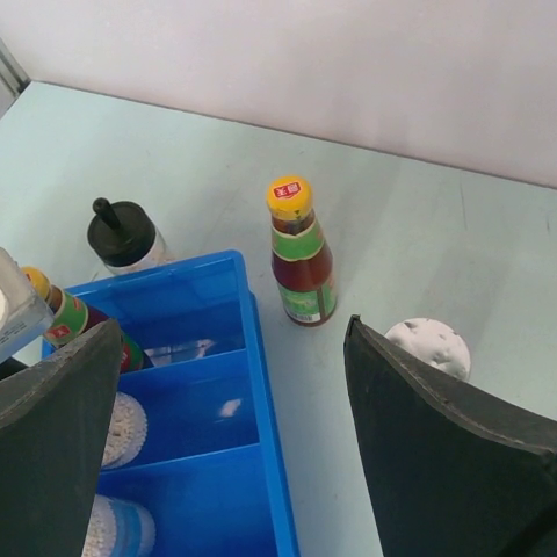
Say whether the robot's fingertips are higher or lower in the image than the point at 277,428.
Higher.

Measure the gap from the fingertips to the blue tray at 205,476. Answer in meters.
0.344 meters.

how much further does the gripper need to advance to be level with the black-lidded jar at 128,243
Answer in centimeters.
23.9 centimeters.

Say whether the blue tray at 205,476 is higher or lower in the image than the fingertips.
Lower.

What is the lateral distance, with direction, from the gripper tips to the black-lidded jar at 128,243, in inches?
Left 3.9 inches.

